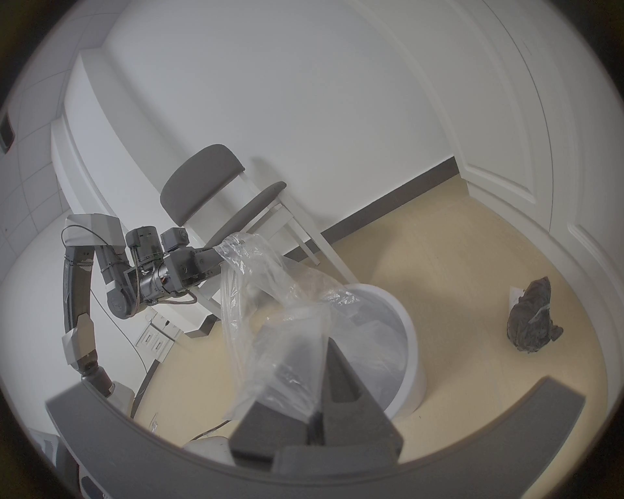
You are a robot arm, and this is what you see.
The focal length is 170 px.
I want to know how far the spot at pixel (199, 241) is from the camera. Tell me briefly.

Around 66.0 cm.

As seen in the photo, which lies farther from the camera: the spot at pixel (217, 237) or the spot at pixel (374, 302)? Answer in a sentence.

The spot at pixel (217, 237) is deeper.

Give me the depth of the spot at pixel (405, 185). Tell me briefly.

Roughly 70.9 cm from the viewpoint.

checking depth order, the spot at pixel (189, 325) or the spot at pixel (365, 181) nearer the camera? Answer in a sentence.

The spot at pixel (365, 181) is nearer the lens.

Compute the norm of the vector from the spot at pixel (199, 241) to the spot at pixel (457, 196). Answer in a sentence.

It comes to 112.2 cm.

How far does the spot at pixel (457, 196) lie from the point of view of this shot? Tell me briefly.

53.7 cm.

What is the direct line distance between the spot at pixel (189, 325) and the spot at pixel (365, 181)? Answer in a sentence.

It comes to 170.8 cm.

